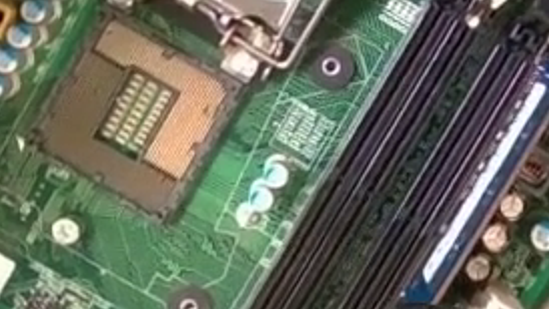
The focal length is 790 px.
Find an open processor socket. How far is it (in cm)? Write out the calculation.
Pixel: (141, 109)
Edge pixels: (67, 76), (206, 156)
Apparent size = sqrt((206 - 67)^2 + (156 - 76)^2) = 160 px
Actual size: about 4.1 cm
Distance from the camera = focal length * actual size / apparent size = 790 * 4.1 / 160 = 20.2 cm
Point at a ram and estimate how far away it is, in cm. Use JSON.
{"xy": [507, 157], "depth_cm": 18.5}
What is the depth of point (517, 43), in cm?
20.0
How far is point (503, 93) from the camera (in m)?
0.203
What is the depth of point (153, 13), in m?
0.205
